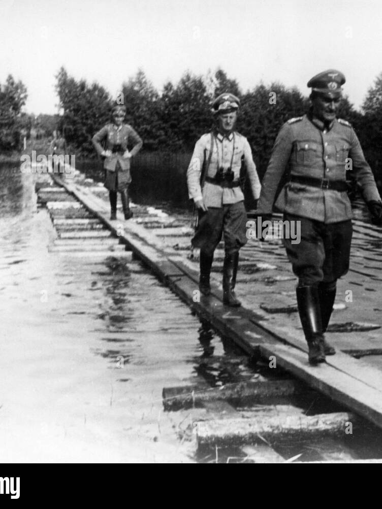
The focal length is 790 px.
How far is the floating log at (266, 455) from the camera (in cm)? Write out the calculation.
Endpoints: (241, 448), (285, 462)
Physical size ~ 28.0 cm
Size in pixels = sqrt((285 - 241)**2 + (462 - 448)**2) = 46 px
Depth = focal length * physical size / size in pixels = 790 * 28.0 / 46 = 480.9 cm
